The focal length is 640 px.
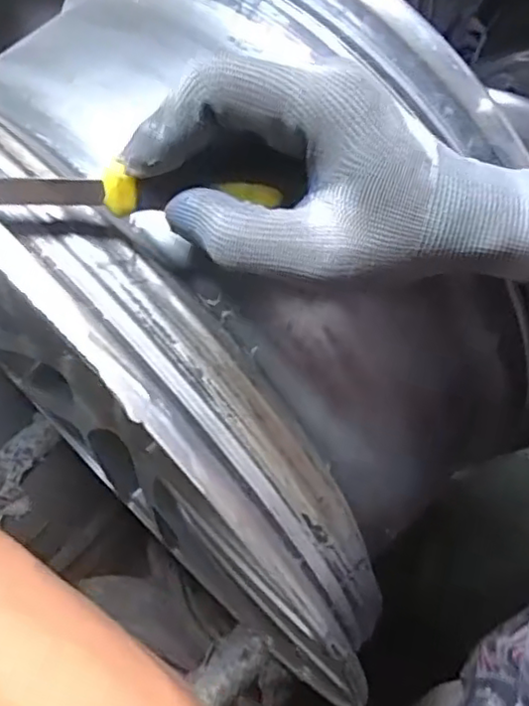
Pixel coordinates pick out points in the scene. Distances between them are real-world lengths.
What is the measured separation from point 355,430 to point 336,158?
0.516 ft

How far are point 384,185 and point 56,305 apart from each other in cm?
12.6

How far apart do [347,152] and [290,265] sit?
4.4 cm

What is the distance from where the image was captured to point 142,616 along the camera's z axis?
0.710 m

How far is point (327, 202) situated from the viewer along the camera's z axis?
22.7 centimetres

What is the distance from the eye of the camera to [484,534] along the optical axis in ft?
4.740

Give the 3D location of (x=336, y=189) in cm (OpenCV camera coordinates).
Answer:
(2.6, -6.1, 22.4)

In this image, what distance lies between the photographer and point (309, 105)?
20.9 centimetres

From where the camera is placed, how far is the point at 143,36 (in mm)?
334

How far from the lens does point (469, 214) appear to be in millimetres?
244

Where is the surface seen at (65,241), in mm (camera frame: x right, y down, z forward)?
(-81, -48, 257)

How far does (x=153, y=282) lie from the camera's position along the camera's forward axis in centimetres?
26.3

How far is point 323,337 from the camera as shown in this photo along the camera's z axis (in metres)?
0.314

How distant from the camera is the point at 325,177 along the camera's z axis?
0.224m

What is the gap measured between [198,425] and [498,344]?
0.637 feet

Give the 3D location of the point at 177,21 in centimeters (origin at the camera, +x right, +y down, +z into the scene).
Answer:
(-4.8, -18.5, 33.2)
